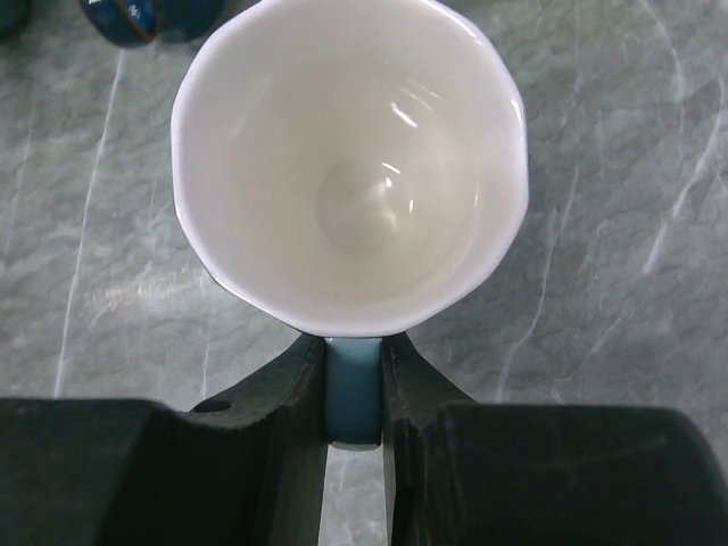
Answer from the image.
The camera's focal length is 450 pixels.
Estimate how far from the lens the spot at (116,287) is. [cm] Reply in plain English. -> In camera coordinates, the spot at (116,287) has a depth of 22cm.
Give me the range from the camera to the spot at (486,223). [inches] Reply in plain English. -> The distance between the lens and the spot at (486,223) is 4in.
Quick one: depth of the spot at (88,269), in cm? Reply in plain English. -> Relative to the camera, the spot at (88,269) sits at a depth of 22cm.
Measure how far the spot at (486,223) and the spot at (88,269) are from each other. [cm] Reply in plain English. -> The distance from the spot at (486,223) to the spot at (88,269) is 21cm.
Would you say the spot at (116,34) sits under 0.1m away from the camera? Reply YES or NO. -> NO
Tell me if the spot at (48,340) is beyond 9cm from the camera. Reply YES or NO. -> YES
